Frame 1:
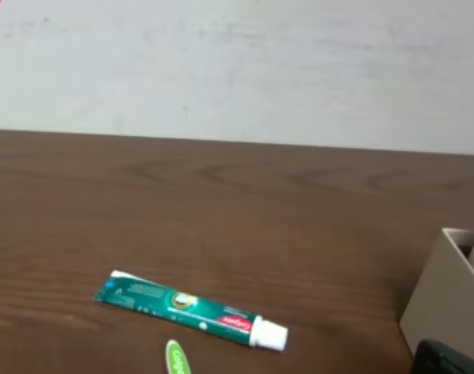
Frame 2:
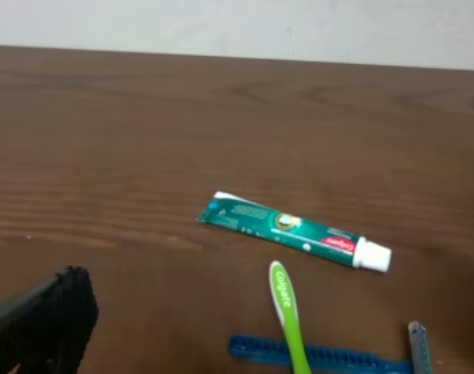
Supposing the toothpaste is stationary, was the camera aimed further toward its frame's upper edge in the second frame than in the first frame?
No.

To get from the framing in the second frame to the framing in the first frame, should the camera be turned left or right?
Right.

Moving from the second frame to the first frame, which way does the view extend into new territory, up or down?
Up.

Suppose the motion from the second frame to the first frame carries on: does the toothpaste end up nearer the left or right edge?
Left.

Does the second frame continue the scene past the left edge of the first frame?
Yes.

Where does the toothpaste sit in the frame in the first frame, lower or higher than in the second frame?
Lower.

